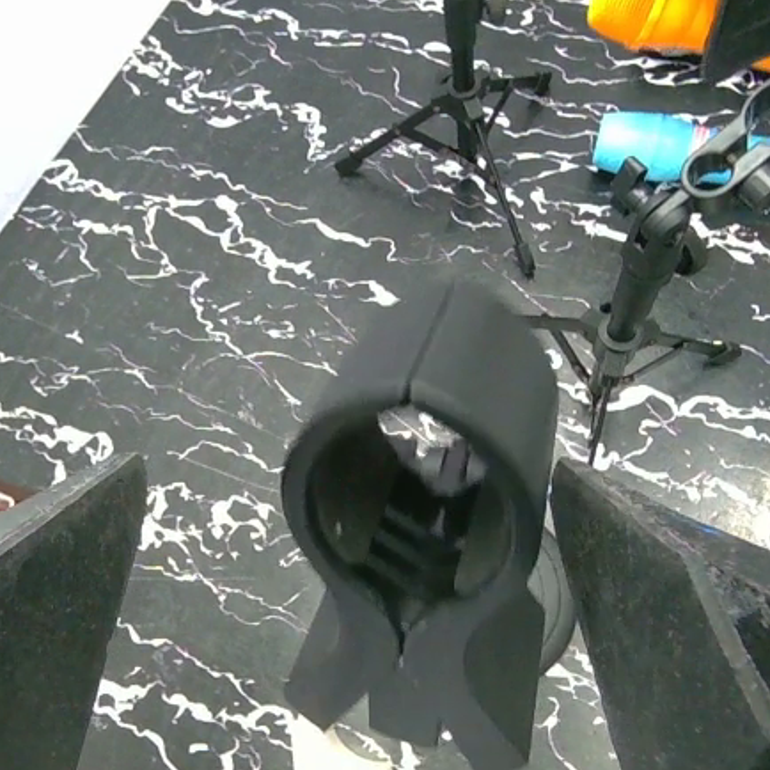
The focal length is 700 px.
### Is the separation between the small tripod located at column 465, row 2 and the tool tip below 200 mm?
no

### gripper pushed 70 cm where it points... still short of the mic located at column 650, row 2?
no

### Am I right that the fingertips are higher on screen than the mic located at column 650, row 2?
no

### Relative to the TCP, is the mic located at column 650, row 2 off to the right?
yes

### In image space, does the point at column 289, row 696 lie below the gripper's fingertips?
yes

